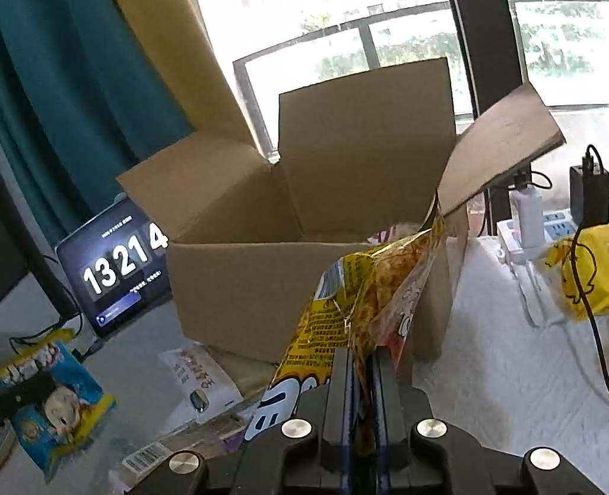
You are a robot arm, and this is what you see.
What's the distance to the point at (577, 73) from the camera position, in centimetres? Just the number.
134.4
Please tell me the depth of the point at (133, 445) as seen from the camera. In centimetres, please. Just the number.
31.8
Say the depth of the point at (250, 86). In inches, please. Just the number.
74.8
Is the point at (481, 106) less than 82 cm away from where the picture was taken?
Yep
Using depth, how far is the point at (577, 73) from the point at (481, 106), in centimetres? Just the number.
166.8
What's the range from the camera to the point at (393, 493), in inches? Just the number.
2.4
